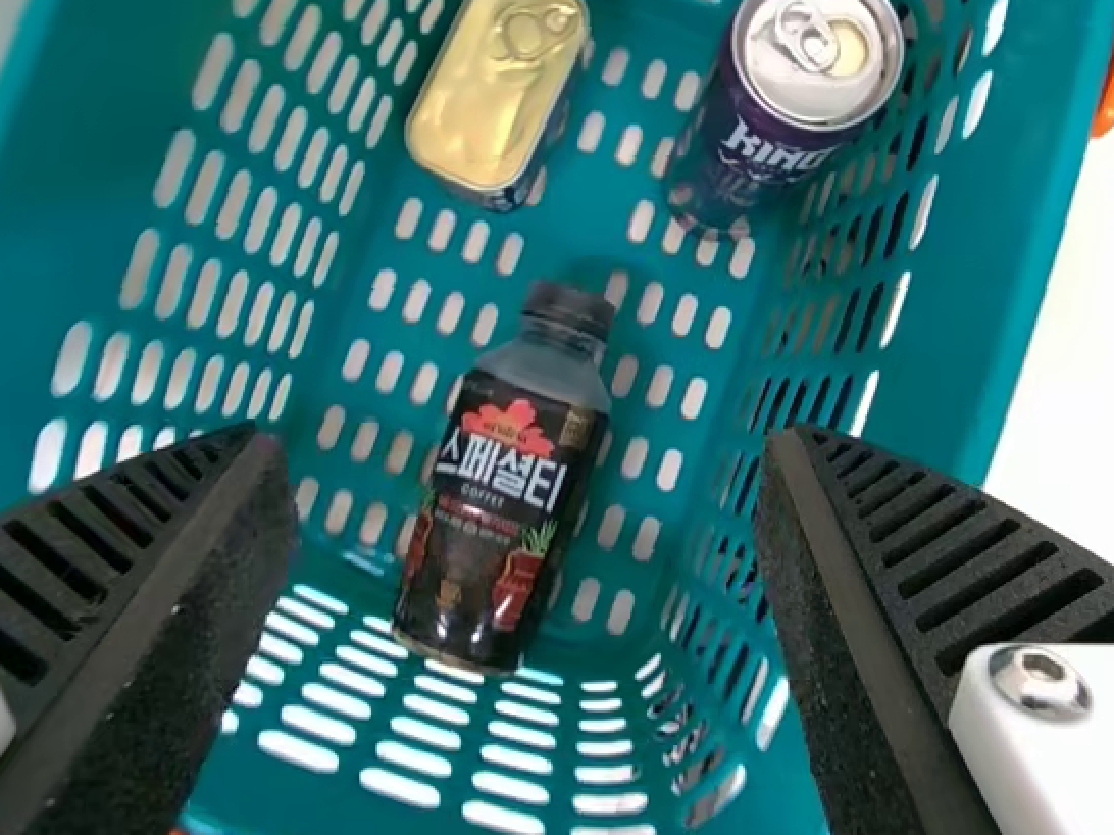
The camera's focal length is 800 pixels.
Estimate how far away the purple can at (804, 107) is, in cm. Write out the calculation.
Real size: about 4.9 cm
Edges: (717, 64), (856, 134)
Size in pixels = sqrt((856 - 717)^2 + (134 - 64)^2) = 156 px
Distance from the camera = focal length * real size / size in pixels = 800 * 4.9 / 156 = 25.1 cm
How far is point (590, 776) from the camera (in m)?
0.276
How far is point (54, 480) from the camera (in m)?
0.246
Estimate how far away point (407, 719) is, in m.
0.287
